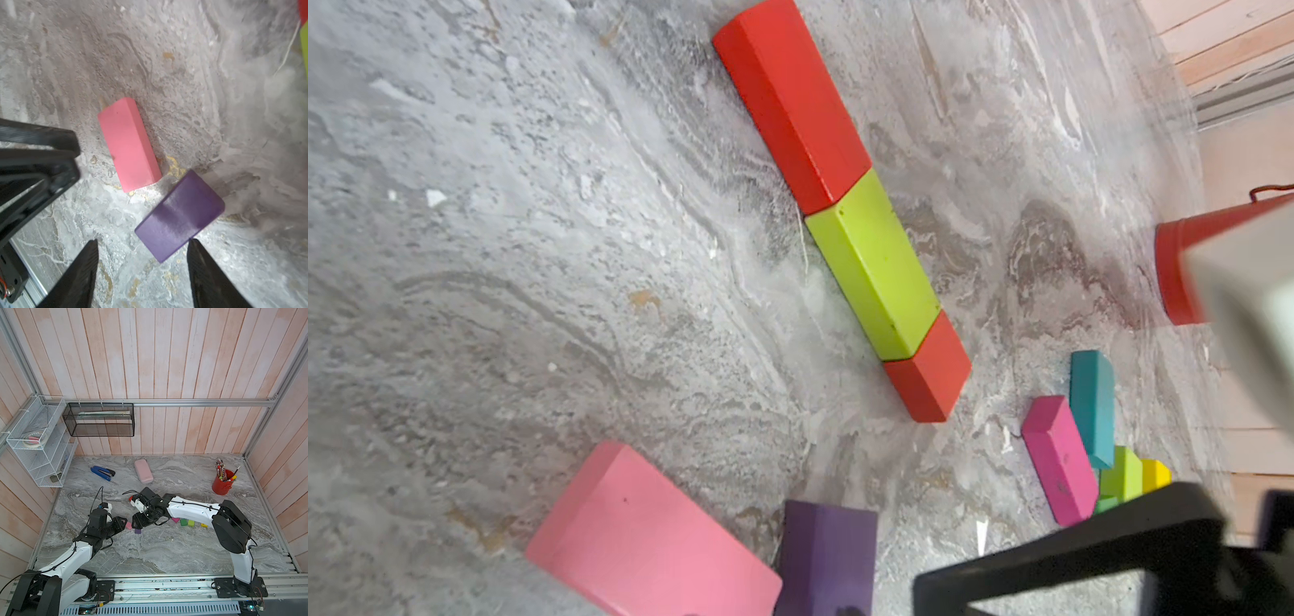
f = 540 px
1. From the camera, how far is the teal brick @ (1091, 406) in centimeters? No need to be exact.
Around 31 cm
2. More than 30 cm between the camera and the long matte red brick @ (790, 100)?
No
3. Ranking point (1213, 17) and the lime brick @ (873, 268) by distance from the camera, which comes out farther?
Point (1213, 17)
